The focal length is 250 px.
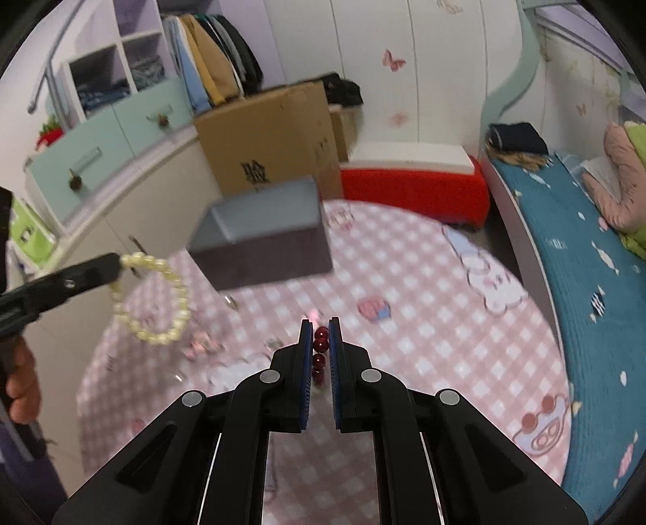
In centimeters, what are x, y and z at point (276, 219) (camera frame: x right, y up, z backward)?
(-5.5, 6.5, -32.1)

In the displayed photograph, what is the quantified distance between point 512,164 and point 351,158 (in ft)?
2.786

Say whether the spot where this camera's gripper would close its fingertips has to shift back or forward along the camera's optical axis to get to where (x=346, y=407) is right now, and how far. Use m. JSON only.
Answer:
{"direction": "back", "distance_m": 0.061}

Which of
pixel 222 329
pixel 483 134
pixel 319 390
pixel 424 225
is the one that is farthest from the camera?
pixel 483 134

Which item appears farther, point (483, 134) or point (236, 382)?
point (483, 134)

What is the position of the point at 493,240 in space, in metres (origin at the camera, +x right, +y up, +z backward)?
(0.968, 0.161, -1.135)

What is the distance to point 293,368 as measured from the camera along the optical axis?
0.085 m

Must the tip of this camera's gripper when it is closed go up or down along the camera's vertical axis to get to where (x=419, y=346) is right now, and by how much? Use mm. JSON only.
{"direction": "down", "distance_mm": 28}

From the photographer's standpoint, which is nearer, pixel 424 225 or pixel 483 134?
pixel 424 225

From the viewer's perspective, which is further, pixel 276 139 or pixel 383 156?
pixel 383 156

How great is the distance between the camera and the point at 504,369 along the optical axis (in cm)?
15.3

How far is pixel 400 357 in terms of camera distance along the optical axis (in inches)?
7.41

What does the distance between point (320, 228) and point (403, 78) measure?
1.326 metres

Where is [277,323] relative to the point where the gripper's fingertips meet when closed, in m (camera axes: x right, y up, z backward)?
(-0.041, -0.016, -0.107)

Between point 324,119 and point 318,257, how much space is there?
860 mm

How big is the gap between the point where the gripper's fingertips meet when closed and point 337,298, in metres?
0.115

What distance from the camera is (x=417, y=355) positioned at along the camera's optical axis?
18.6 cm

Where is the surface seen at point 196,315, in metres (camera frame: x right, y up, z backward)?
(-0.142, -0.054, -0.262)

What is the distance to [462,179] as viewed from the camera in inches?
38.99

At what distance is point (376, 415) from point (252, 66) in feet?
4.907

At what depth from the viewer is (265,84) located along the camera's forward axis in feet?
3.713

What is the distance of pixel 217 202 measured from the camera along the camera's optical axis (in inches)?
11.52

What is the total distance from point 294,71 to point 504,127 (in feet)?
3.893

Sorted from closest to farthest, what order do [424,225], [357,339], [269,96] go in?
[357,339]
[424,225]
[269,96]

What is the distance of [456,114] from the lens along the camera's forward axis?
1038 mm

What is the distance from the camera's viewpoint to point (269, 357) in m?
0.212

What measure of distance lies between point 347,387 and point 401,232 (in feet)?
0.804
